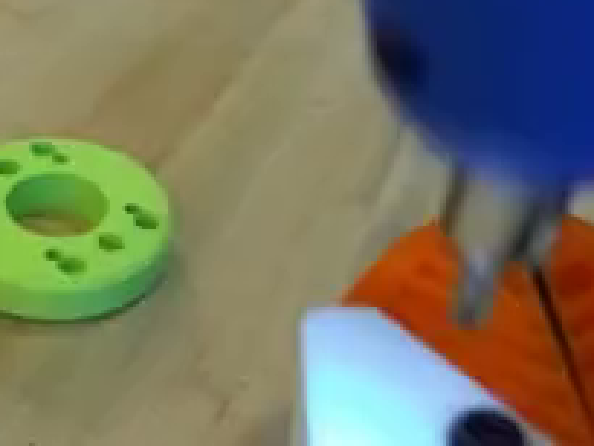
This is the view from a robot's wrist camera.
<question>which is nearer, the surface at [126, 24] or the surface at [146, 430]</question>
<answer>surface at [146, 430]</answer>
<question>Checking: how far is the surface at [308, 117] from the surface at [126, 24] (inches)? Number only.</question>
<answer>4.5</answer>
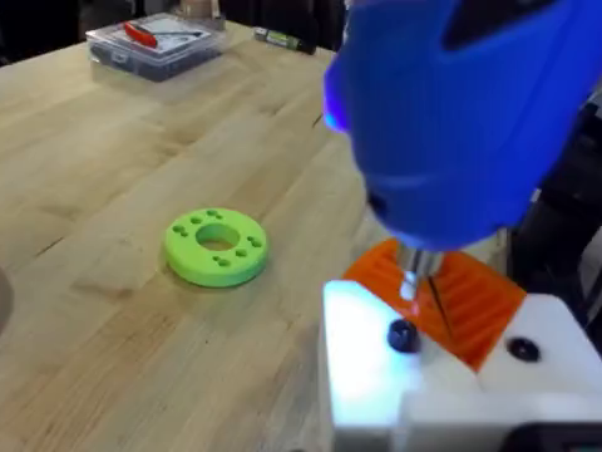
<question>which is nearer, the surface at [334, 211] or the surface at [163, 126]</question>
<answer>surface at [334, 211]</answer>
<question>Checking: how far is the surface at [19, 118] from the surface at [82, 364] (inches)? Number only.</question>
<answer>14.6</answer>
